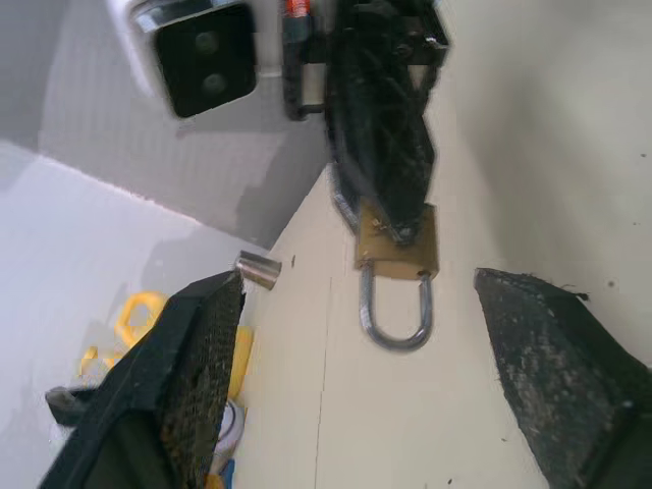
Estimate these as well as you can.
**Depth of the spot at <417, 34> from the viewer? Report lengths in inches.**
4.9 in

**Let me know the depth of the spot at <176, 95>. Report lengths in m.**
0.141 m

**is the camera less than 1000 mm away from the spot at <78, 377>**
yes

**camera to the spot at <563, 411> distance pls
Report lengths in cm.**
6.7 cm

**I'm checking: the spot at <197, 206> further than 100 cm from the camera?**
no

